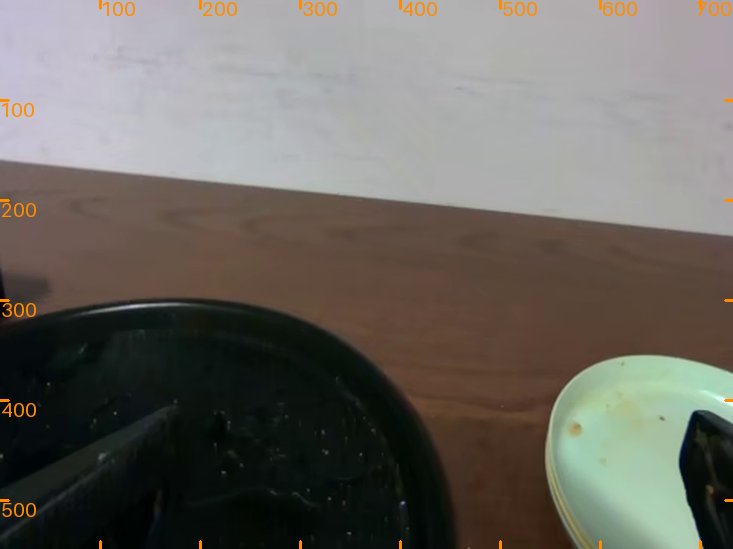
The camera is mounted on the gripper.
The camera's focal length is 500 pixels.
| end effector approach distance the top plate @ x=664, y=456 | 15 cm |
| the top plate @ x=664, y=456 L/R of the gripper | right |
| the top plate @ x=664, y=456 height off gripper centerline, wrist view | 15 cm down |
